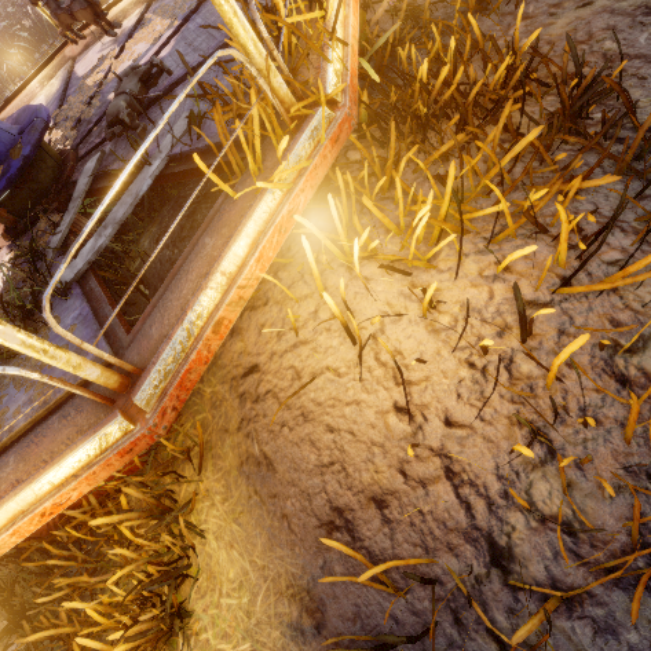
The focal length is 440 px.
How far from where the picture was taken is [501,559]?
1.79m

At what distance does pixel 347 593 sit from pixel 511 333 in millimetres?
1383

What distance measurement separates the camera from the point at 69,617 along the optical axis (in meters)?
3.26

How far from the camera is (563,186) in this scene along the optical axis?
240 centimetres

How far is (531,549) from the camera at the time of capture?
176 cm

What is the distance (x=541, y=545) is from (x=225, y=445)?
1661 mm

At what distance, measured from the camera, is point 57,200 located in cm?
427

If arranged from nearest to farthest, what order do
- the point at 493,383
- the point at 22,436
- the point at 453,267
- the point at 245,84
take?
the point at 493,383
the point at 453,267
the point at 22,436
the point at 245,84

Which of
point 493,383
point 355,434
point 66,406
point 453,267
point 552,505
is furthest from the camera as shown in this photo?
point 66,406

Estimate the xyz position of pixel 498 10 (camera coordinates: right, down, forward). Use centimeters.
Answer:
(147, -271, 389)

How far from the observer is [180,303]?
8.06 ft

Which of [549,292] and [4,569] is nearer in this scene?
[549,292]

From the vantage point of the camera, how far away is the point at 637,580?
167 centimetres

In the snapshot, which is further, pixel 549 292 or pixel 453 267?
pixel 453 267

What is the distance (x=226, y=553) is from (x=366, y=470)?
1098 mm

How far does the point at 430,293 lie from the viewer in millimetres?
1995

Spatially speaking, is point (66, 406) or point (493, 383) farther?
point (66, 406)

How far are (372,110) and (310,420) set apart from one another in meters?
2.32

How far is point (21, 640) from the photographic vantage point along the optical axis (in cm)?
290

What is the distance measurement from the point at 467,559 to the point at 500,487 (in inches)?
12.3

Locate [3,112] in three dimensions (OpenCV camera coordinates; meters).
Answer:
(-5.49, -3.63, 6.94)

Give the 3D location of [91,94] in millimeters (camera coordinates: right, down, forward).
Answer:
(-2986, -2944, 5288)

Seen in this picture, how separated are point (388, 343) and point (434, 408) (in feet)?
1.29
